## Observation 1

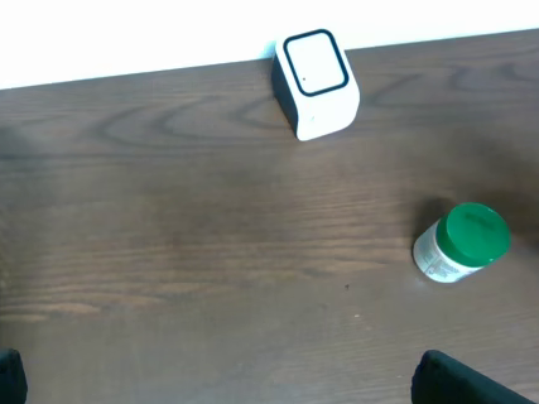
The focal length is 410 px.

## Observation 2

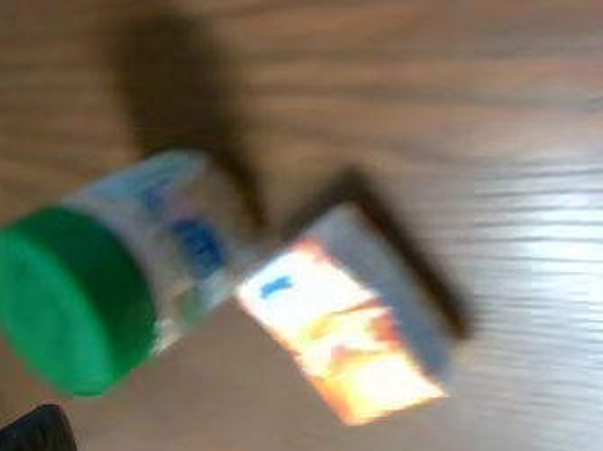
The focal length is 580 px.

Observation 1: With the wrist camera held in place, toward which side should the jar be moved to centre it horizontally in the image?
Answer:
Left
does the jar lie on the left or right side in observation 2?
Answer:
Left
